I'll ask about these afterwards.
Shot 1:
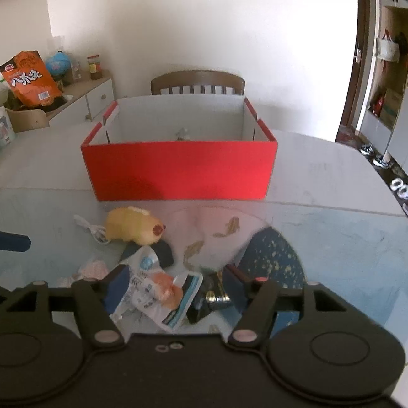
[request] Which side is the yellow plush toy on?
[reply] left
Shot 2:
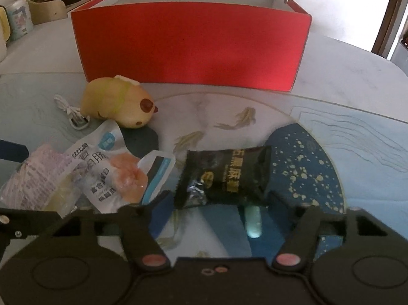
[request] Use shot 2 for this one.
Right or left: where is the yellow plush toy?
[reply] left
